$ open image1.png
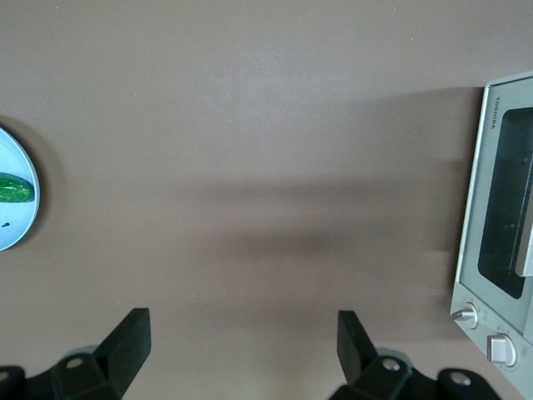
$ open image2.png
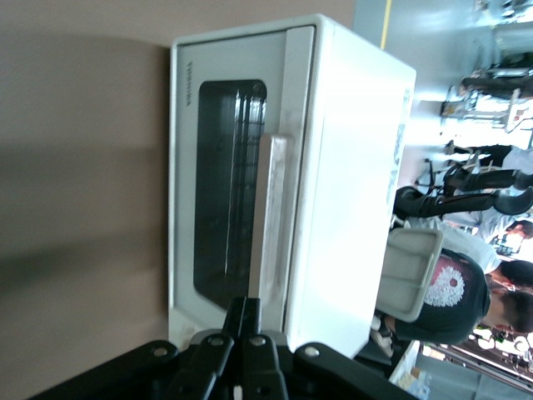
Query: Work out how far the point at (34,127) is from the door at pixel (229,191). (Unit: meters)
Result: 0.177m
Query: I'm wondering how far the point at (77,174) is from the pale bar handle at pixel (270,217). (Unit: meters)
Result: 0.199m
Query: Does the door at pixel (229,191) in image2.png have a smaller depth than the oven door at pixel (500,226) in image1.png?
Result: Yes
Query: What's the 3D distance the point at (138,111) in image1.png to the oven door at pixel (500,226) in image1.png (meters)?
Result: 0.541m
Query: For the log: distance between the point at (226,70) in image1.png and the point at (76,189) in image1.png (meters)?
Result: 0.307m
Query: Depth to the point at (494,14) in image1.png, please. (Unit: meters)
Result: 0.453m
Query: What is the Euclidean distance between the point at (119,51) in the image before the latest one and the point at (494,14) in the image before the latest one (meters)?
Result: 0.547m
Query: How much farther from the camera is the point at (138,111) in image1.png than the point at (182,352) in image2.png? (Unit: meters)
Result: 0.379m
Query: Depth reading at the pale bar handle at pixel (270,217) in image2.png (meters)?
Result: 0.241m
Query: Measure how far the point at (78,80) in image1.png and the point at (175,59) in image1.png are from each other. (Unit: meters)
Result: 0.154m
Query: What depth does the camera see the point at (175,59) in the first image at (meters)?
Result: 0.475m
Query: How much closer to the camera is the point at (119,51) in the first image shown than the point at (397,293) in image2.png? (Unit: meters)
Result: 0.868m
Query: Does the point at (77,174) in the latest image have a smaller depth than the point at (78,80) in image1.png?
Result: Yes
